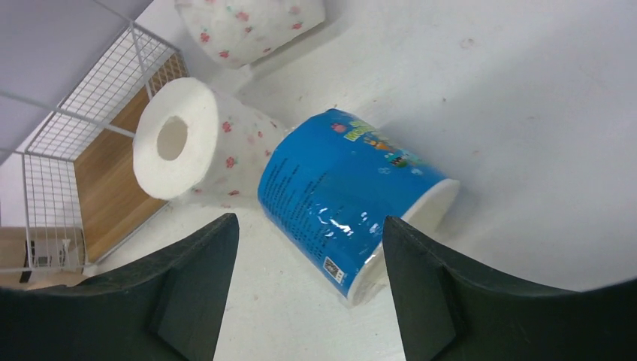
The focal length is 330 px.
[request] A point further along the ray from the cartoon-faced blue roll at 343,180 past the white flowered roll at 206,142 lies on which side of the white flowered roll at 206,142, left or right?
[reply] left
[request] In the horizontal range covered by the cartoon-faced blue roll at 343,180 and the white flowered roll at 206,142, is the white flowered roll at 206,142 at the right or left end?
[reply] left
